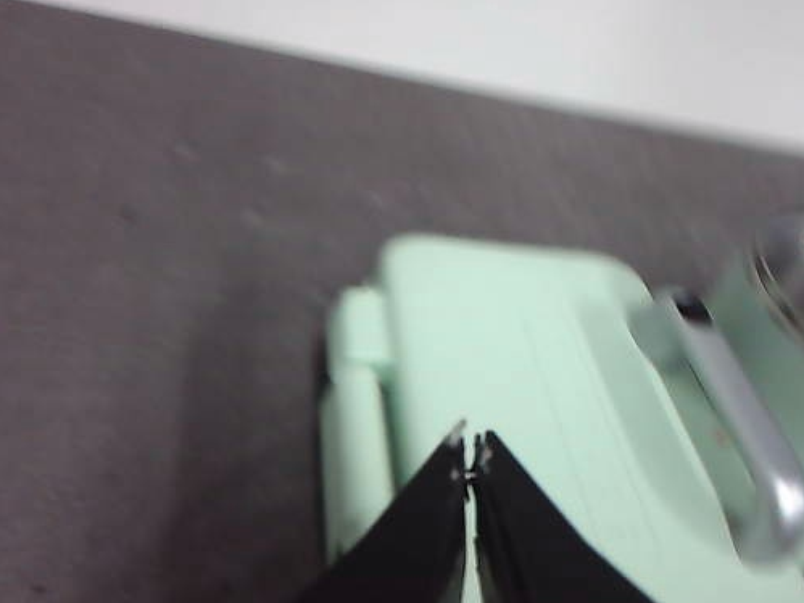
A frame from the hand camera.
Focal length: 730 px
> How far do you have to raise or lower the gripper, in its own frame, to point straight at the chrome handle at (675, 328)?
7.7 cm down
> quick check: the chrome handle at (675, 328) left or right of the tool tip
right
